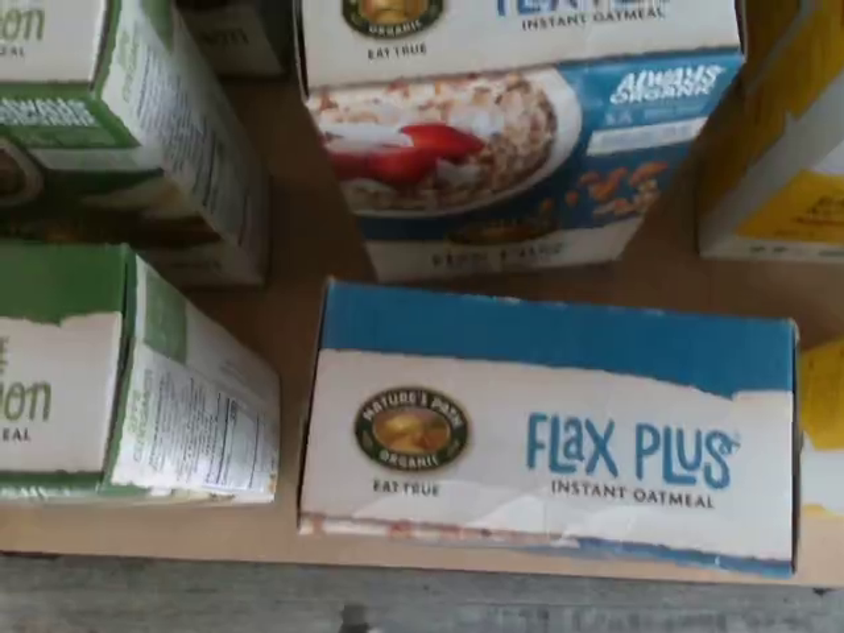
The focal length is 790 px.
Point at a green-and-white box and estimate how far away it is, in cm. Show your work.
Location: (133, 401)
Edges: (138, 499), (140, 258)
Span in the image = sqrt((140 - 138)^2 + (499 - 258)^2) = 241 px
Physical span ≈ 6.9 cm
Distance from the camera = focal length * physical span / span in the image = 790 * 6.9 / 241 = 22.6 cm
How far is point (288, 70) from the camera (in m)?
0.45
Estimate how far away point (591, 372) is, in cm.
20.4
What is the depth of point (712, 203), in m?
0.40
